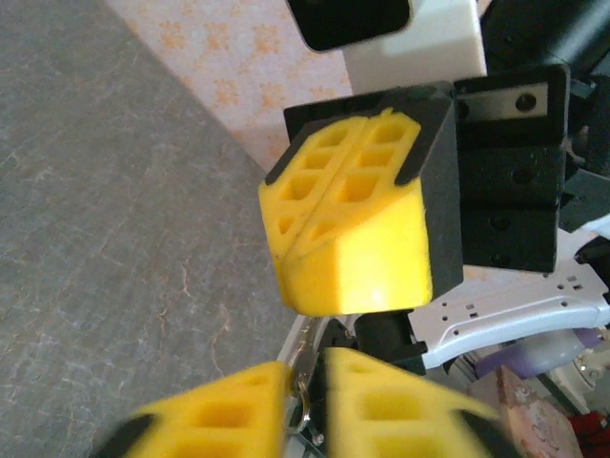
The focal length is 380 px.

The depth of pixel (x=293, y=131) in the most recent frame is 16.2 centimetres.
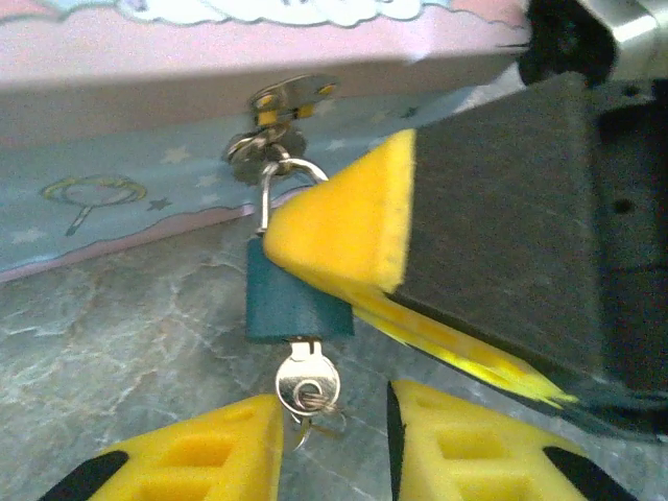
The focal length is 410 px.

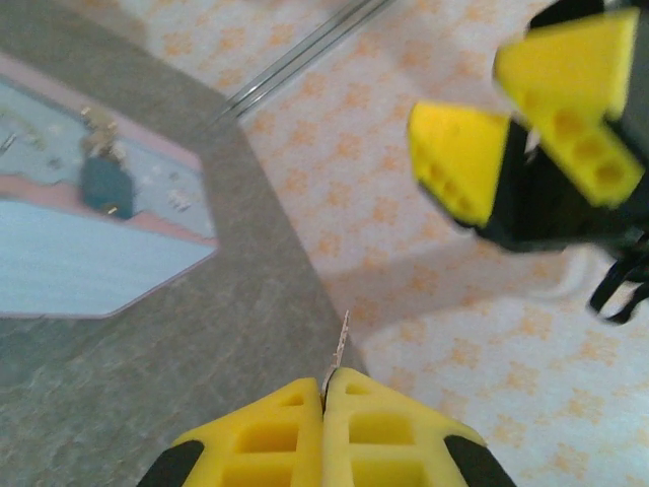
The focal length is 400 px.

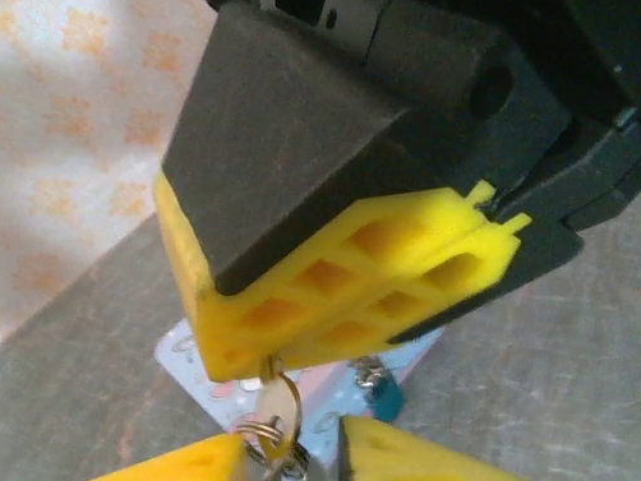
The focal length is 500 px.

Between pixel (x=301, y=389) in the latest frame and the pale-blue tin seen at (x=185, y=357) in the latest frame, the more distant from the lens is the pale-blue tin seen at (x=185, y=357) in the latest frame.
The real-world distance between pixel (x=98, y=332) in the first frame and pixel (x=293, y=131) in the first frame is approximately 28.5 centimetres.
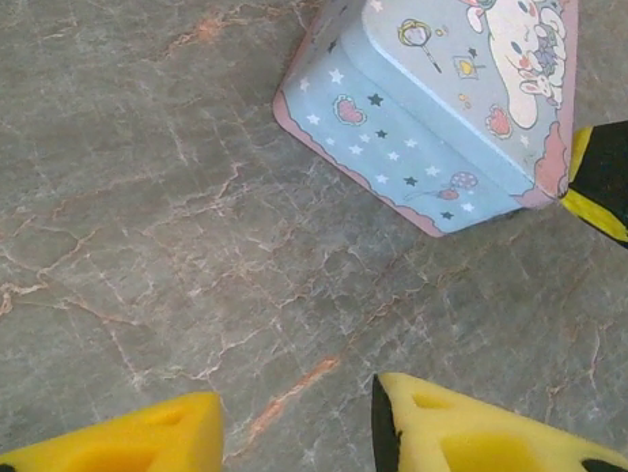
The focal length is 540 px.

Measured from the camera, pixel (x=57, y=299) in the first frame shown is 32.9 centimetres away.
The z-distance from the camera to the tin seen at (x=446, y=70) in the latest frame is 22.5 centimetres.
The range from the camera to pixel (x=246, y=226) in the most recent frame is 23.6 centimetres.
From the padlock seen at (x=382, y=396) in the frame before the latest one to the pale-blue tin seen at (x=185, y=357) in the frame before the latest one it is 13.3 centimetres.
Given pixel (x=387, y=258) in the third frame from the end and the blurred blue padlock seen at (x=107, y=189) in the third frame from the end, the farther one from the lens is pixel (x=387, y=258) in the third frame from the end.
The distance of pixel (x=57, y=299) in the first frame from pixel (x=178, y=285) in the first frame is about 12.3 centimetres.
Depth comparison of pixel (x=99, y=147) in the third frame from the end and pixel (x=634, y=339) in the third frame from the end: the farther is pixel (x=634, y=339) in the third frame from the end.
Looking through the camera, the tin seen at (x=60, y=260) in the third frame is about 21.1 centimetres away.
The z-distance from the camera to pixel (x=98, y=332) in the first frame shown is 33.7 centimetres.
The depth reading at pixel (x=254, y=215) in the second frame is 14.6 centimetres.
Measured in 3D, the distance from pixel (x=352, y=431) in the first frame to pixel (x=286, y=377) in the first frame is 2.8 centimetres.
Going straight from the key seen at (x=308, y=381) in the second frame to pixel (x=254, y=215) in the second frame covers 7.2 centimetres.
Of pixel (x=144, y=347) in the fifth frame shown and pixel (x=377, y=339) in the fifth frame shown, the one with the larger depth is pixel (x=377, y=339) in the fifth frame shown.
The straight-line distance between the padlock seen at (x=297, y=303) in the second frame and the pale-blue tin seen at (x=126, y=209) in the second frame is 5.1 centimetres.
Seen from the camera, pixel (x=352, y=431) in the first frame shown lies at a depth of 5.6 centimetres.
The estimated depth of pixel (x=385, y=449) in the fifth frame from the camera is 7.8 centimetres.
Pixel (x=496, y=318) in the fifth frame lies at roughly 31.4 centimetres from the camera.
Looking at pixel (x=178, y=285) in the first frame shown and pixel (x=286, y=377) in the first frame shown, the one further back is pixel (x=178, y=285) in the first frame shown.
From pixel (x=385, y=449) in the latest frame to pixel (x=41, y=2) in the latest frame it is 21.9 centimetres.
